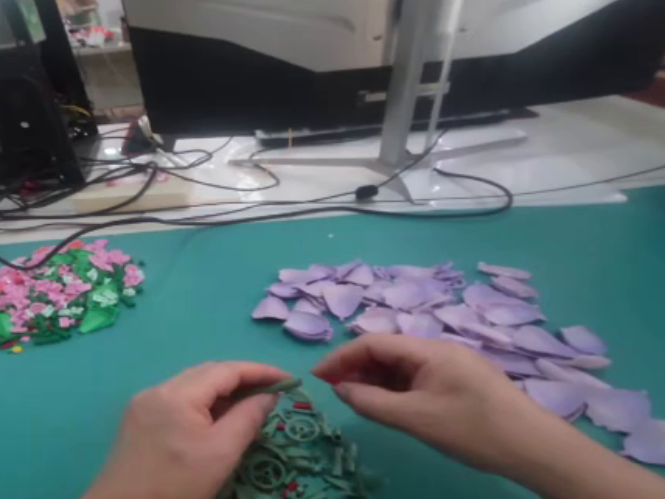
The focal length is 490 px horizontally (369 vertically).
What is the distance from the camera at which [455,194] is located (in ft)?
2.388

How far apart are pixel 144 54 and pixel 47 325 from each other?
1.682 ft

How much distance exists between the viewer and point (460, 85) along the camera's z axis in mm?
951

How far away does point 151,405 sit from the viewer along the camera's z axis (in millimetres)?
225

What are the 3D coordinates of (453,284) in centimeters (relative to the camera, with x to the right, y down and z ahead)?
(10.8, 4.7, 50.5)

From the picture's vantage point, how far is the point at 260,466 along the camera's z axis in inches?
11.64

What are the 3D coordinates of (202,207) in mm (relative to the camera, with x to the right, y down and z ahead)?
(-180, -78, 657)

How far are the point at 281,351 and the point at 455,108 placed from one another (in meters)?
0.781

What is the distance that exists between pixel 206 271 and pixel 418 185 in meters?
0.349

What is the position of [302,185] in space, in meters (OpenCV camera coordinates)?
(-0.049, -0.120, 0.722)

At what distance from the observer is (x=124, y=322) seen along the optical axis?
428 millimetres

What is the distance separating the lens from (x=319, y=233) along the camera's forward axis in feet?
2.003

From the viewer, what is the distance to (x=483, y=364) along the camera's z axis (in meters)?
0.259

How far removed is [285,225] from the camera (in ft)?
2.060

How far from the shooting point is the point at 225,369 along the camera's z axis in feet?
0.825
